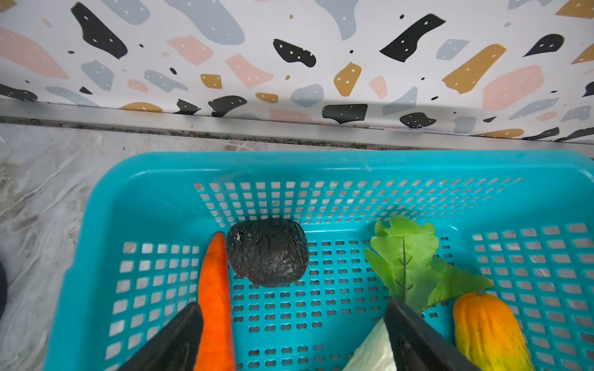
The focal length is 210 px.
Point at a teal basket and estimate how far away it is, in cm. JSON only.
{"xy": [96, 225], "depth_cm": 11.5}
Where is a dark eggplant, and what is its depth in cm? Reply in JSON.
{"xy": [267, 252], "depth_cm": 16.4}
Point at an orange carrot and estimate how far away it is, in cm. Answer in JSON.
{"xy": [213, 289], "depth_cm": 18.3}
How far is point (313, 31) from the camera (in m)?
0.176
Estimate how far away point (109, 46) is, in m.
0.189
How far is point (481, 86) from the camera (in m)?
0.225
